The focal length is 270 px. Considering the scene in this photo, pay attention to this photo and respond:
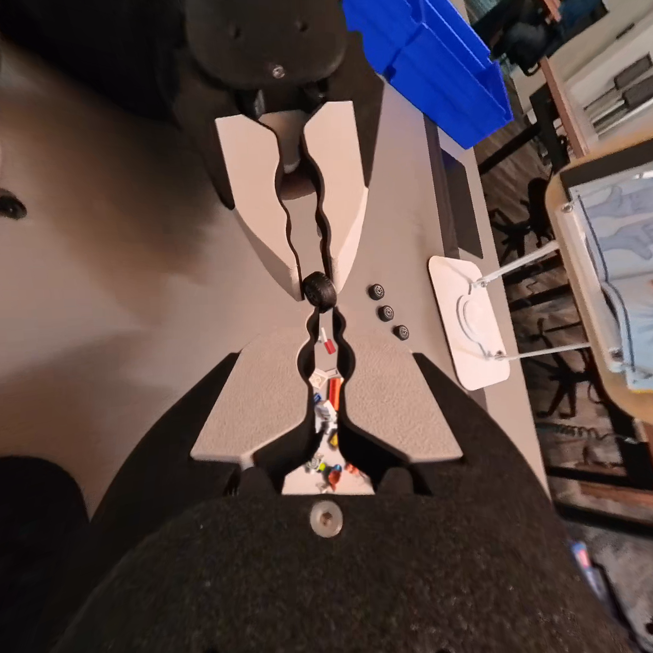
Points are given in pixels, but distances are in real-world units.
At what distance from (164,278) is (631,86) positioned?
222.28 inches

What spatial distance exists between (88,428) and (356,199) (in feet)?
0.735

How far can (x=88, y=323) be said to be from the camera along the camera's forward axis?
0.199 meters

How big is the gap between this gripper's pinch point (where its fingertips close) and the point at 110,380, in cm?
17.1

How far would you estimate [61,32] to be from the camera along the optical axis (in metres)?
0.209

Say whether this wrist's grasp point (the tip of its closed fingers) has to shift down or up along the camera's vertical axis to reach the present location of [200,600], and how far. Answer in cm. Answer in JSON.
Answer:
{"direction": "down", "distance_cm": 4.9}

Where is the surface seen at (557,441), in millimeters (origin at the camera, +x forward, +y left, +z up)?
(2020, -1704, -849)

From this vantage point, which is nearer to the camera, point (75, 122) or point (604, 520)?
point (75, 122)

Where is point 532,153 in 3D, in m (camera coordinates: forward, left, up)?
(3.898, -2.925, 2.465)

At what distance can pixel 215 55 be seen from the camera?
0.122 m

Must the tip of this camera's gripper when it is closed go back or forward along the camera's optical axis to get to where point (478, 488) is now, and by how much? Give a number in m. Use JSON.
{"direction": "back", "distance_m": 0.086}

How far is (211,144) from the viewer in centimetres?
12.7

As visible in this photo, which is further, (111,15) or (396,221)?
(396,221)

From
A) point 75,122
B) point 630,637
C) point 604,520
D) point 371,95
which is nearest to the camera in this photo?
point 371,95

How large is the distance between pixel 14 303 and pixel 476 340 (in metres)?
0.536

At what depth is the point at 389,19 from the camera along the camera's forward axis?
0.456m

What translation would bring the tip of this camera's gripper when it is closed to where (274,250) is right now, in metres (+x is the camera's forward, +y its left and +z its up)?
(-0.010, 0.026, 0.029)

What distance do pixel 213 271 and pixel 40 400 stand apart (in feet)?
0.493

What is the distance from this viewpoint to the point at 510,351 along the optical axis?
0.528 m

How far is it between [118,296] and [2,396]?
8.8 centimetres

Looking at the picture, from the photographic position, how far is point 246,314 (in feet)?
0.868

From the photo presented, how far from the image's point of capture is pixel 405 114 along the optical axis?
0.555m

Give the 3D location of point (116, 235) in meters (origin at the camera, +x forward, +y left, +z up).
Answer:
(0.223, 0.171, 0.074)

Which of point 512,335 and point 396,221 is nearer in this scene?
point 396,221

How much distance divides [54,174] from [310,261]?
225 millimetres

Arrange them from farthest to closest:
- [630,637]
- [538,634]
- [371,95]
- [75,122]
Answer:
[630,637]
[75,122]
[371,95]
[538,634]

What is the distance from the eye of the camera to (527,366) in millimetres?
2070
